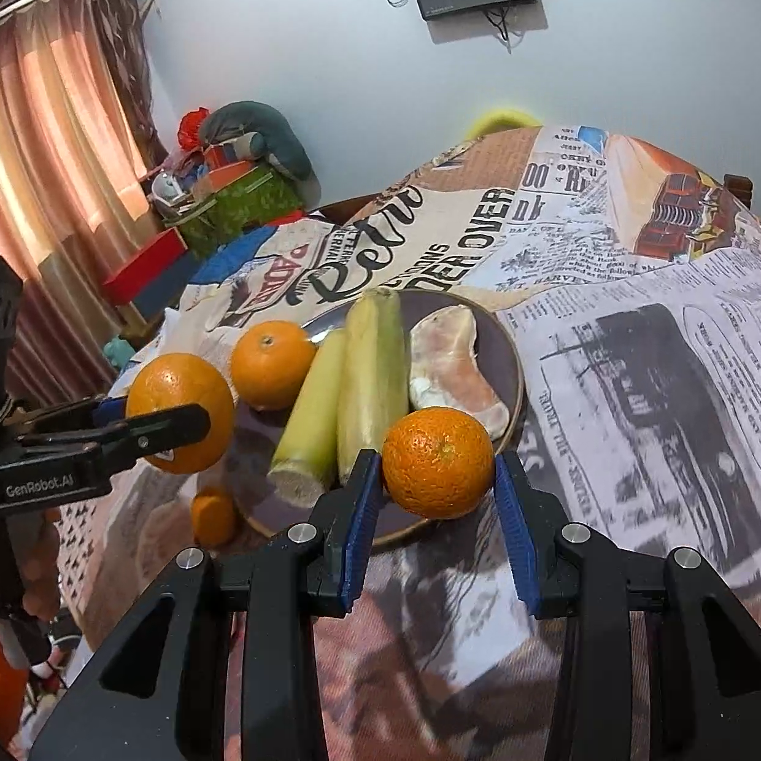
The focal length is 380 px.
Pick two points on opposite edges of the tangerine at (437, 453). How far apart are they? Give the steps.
Physical size ~ 3.7 cm
Edges: (435, 406), (441, 519)
Size in pixels = sqrt((441 - 435)**2 + (519 - 406)**2) = 113 px
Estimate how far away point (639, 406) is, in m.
0.182
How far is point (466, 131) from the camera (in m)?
1.238
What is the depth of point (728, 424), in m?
0.163
